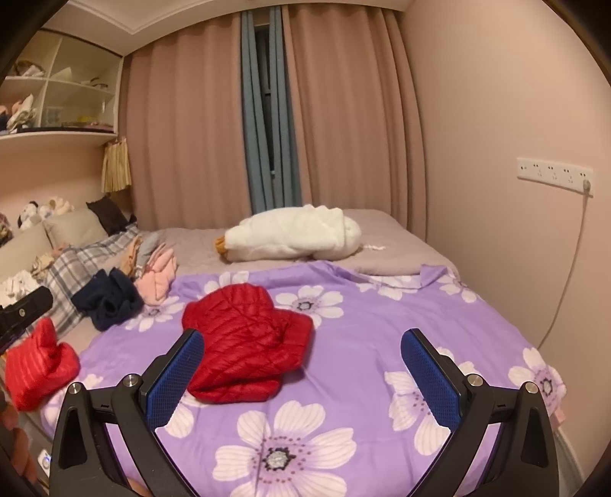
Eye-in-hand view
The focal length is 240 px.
The distance between the lens and pixel [295, 407] is 39cm.
The camera is separated from pixel [369, 256] by 91cm.
Measured point to point, pixel [463, 192] and pixel [369, 256] are 81cm apart.
The z-distance from the camera to pixel [246, 69] is 122cm.
Pixel [463, 192] lies at roughly 112cm from the camera.
The camera sees pixel [217, 309] at a depth of 53cm.
Pixel [466, 239] sits 117cm from the camera.
The distance of pixel [246, 69] from pixel [217, 309] is about 165cm.
